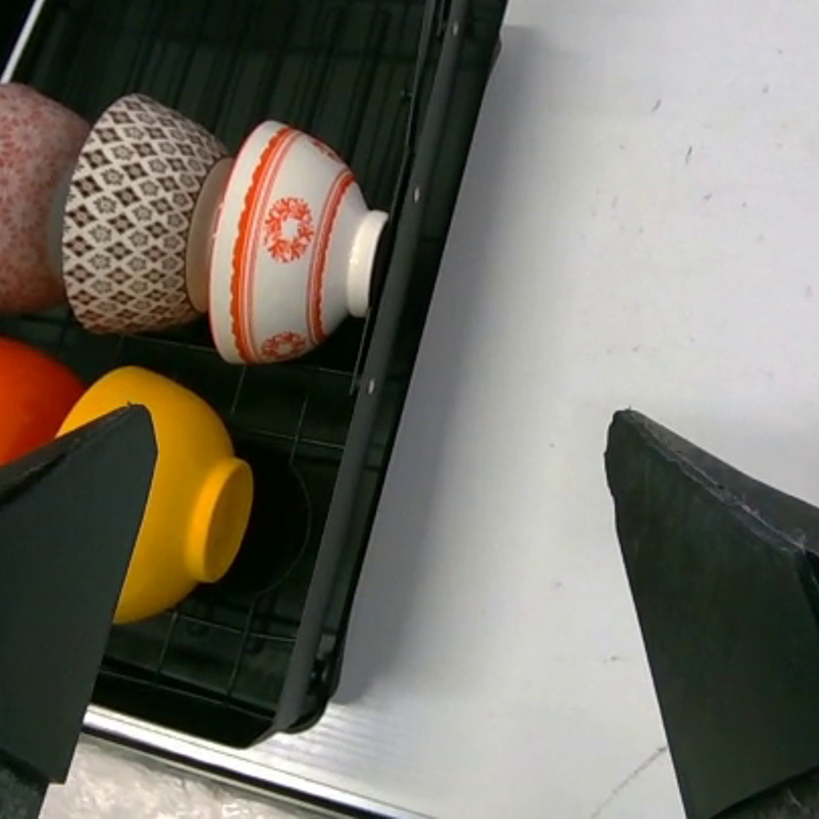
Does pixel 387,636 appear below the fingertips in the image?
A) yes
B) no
A) yes
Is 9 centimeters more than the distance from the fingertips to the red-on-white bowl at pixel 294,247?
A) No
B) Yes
A) No
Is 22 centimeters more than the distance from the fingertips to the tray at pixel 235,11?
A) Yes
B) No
B) No
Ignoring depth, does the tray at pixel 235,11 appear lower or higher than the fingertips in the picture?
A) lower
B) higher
B) higher
